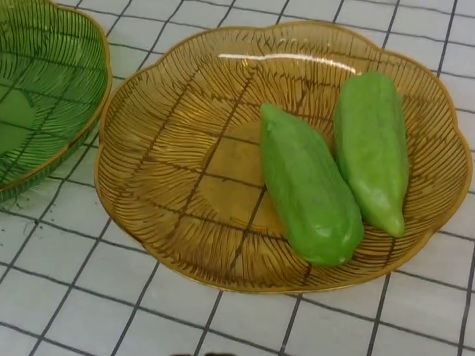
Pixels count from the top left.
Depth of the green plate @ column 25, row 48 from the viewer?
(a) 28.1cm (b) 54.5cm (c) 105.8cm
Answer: b
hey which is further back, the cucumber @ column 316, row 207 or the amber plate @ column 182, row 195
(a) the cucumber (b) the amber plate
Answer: b
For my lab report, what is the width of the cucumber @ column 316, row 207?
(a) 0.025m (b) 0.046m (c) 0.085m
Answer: b
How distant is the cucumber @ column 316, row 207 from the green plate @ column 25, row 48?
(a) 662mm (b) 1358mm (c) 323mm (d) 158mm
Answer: c
